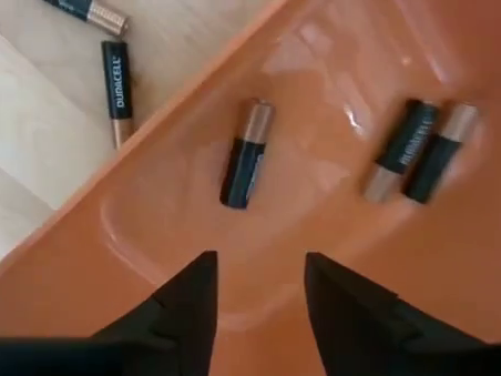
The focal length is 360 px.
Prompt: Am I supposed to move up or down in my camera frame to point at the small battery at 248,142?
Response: Up.

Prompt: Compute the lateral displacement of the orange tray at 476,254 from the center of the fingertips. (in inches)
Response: 3.6 inches right.

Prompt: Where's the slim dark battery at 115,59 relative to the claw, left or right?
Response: Left.

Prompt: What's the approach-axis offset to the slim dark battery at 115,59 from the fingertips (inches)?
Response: 2.1 inches.

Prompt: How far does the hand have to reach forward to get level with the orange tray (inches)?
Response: 1.4 inches.

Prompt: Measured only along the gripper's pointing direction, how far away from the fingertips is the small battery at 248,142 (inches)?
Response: 2.2 inches.

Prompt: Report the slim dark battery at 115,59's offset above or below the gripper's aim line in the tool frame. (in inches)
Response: 2.3 inches up.

